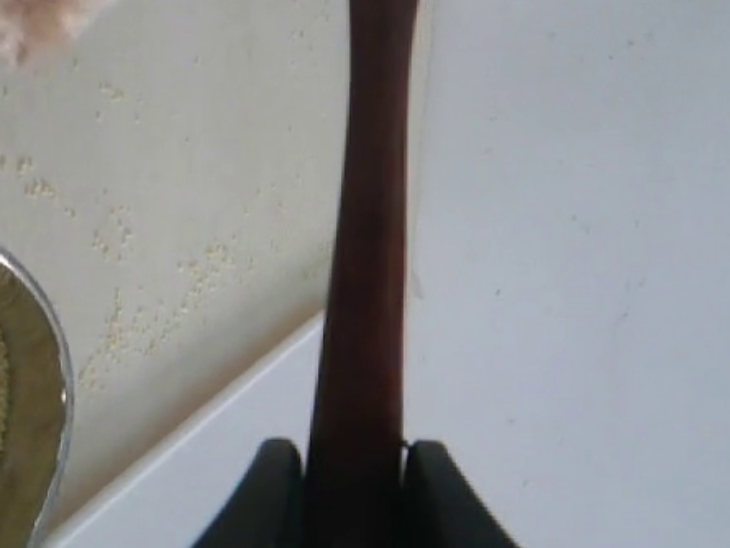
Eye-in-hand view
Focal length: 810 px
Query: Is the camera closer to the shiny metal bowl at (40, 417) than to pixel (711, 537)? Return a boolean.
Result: true
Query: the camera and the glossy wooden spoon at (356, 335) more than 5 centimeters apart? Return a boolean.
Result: true
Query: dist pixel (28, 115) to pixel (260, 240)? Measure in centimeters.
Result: 15.1
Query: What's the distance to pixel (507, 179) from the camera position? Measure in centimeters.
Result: 51.6
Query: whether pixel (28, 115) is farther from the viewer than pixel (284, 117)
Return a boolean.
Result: false
